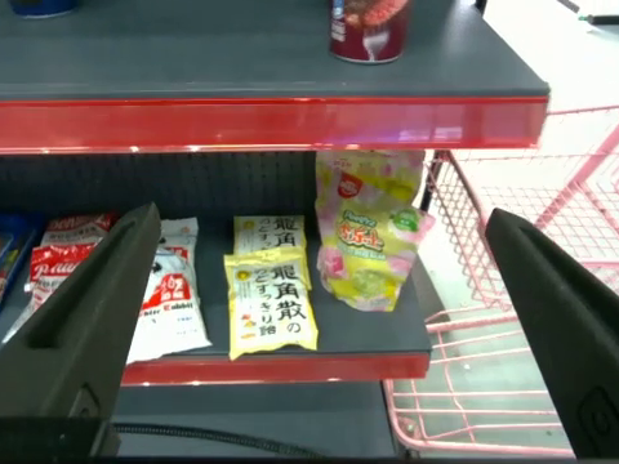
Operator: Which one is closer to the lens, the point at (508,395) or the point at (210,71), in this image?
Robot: point at (210,71)
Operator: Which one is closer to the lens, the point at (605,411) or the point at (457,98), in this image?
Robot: point at (605,411)
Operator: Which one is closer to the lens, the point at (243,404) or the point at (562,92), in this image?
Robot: point at (243,404)
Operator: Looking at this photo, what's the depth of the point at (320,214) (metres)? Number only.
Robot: 0.620
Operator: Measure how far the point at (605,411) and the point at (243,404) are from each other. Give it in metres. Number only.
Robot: 0.916
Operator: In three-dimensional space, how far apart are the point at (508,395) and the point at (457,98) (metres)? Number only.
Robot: 0.915
